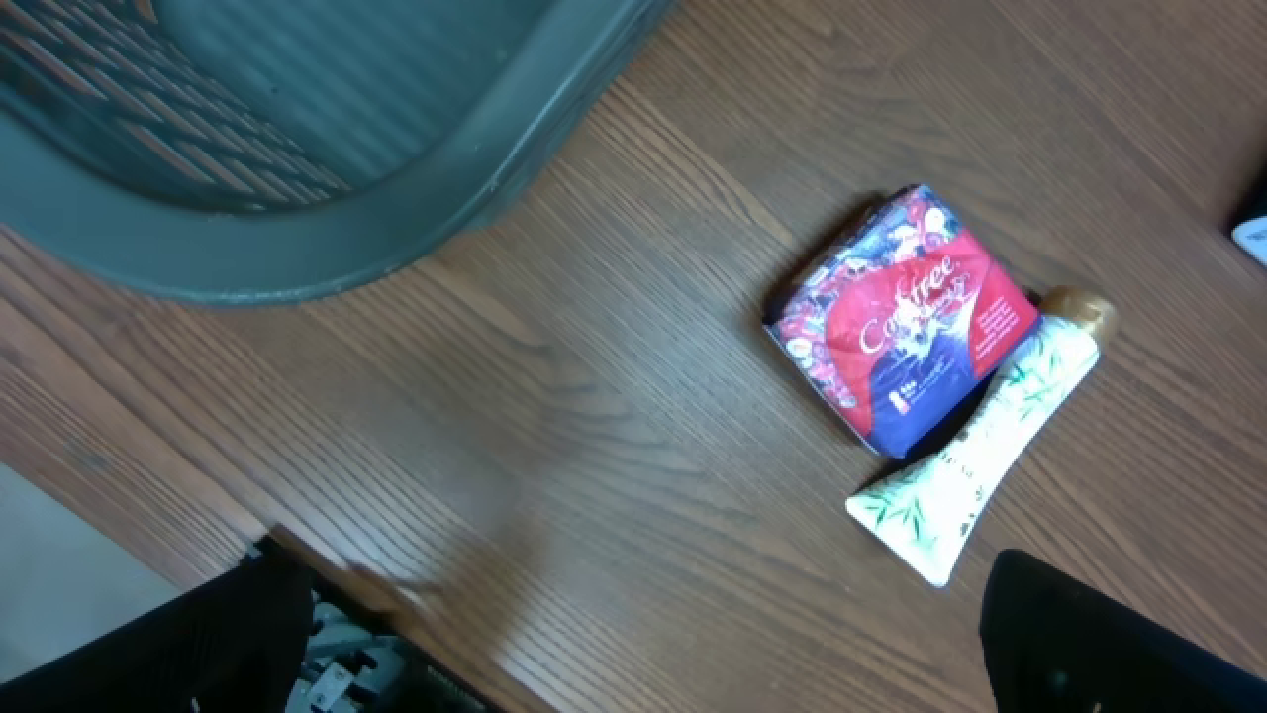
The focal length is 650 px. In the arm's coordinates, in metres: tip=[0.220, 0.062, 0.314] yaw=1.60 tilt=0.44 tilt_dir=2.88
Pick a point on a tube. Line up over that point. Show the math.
Tube: at (921, 508)
Where the gripper would land: (569, 394)
Gap right in the picture ≈ 0.218 m
Gap up in the picture ≈ -0.069 m
Picture right, in the arm's axes = (cos(yaw), sin(yaw)) = (cos(1.60), sin(1.60)) = (-0.029, 1.000)
Picture up, in the arm's axes = (-sin(yaw), cos(yaw)) = (-1.000, -0.029)
Move = gap right * picture right + gap up * picture up = 0.218 * (-0.029, 1.000) + (-0.069) * (-1.000, -0.029) = (0.063, 0.220) m
Goal = tip + move = (0.220, 0.062) + (0.063, 0.220) = (0.283, 0.282) m
Length of the move = sqrt(0.063^2 + 0.220^2) = 0.229 m
Lined up before moving (within 0.02 m)? 0.229 >= 0.02, so no
